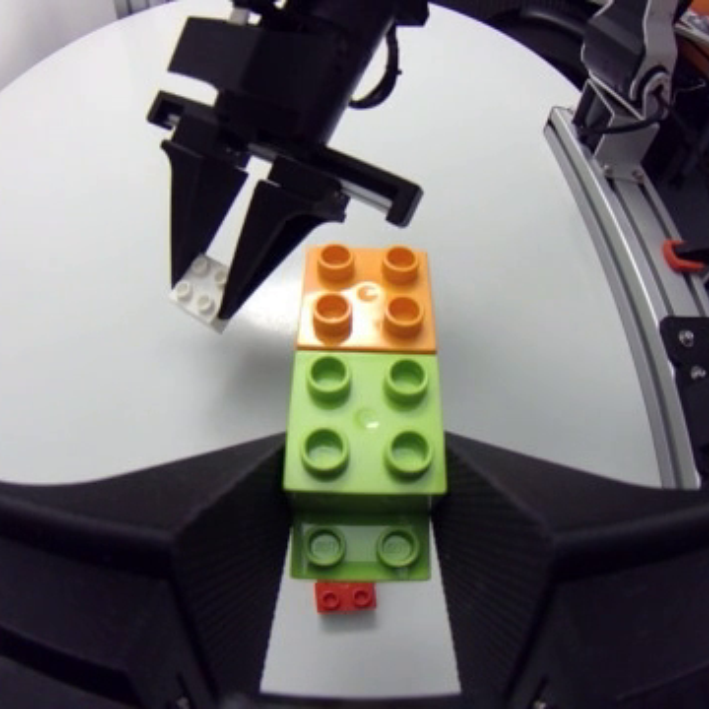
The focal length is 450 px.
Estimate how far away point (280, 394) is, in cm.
27.9
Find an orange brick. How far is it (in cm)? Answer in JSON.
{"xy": [365, 286], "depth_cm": 11.4}
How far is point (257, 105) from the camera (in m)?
0.184
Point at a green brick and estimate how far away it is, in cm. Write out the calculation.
Location: (365, 451)
Endpoints: (288, 431), (442, 431)
Span in pixels = 442 - 288 = 154 px
Real span ~ 3.2 cm
Depth = focal length * real span / span in pixels = 450 * 3.2 / 154 = 9.4 cm
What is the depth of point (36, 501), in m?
0.039
